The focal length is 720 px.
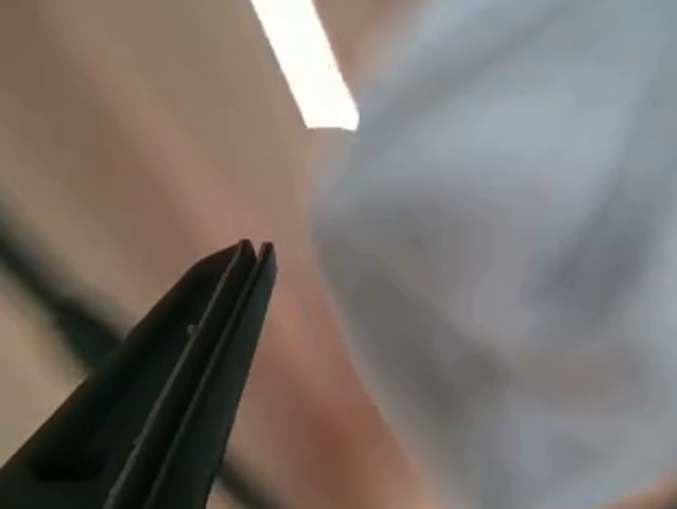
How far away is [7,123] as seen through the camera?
422mm

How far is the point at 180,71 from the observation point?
0.410m

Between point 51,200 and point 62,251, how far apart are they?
0.036 meters

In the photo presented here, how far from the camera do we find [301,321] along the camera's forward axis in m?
0.636

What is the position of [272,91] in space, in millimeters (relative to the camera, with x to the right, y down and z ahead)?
(-35, -94, 431)

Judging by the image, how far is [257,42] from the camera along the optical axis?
16.09 inches

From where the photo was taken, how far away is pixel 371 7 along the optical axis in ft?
1.397

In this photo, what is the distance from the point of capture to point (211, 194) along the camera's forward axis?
1.552 ft

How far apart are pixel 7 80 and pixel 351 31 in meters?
0.181

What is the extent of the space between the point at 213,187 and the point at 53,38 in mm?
119

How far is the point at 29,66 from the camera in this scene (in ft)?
1.330

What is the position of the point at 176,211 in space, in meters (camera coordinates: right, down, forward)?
(-0.099, -0.027, 0.480)

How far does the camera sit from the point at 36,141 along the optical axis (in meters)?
0.433

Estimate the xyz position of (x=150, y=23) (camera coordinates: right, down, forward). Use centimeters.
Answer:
(-9.1, -11.6, 38.9)

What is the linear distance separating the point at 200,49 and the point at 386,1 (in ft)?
0.367

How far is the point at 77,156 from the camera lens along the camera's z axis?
1.461ft
